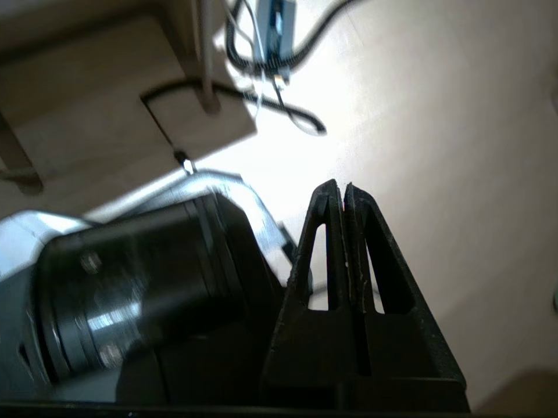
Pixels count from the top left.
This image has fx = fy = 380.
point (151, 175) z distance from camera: 37.1 in.
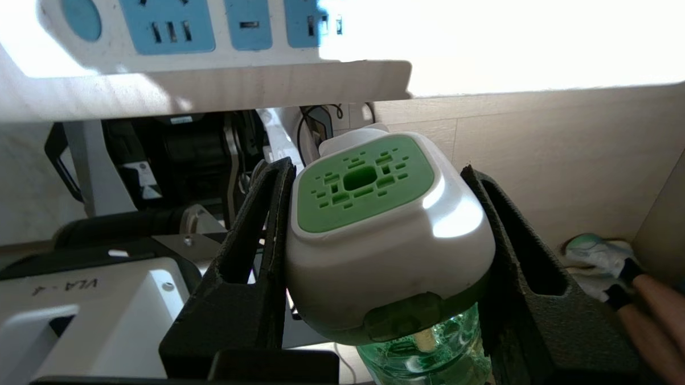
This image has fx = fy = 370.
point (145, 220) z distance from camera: 18.7 in.
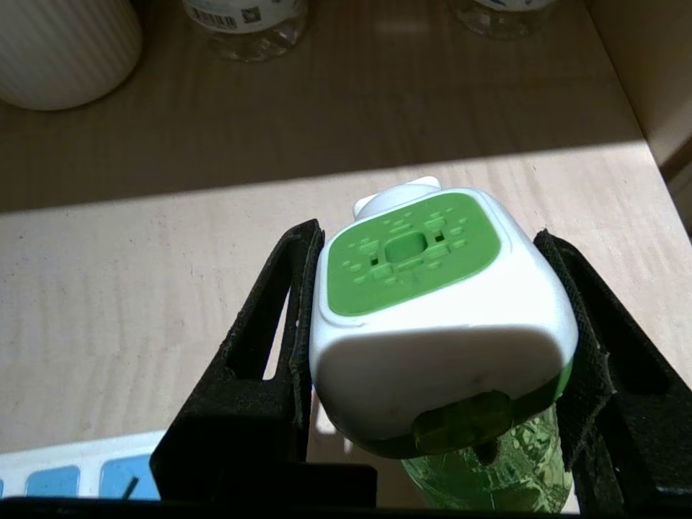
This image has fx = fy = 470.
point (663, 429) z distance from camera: 2.4 in.
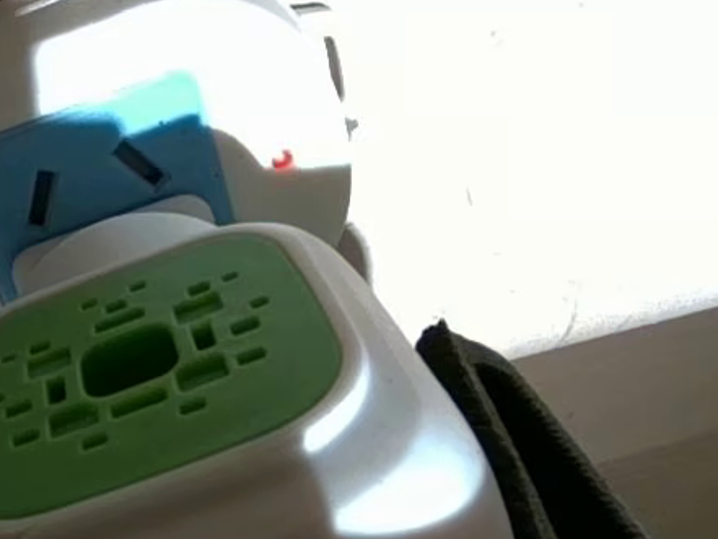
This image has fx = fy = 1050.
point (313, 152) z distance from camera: 6.1 in.
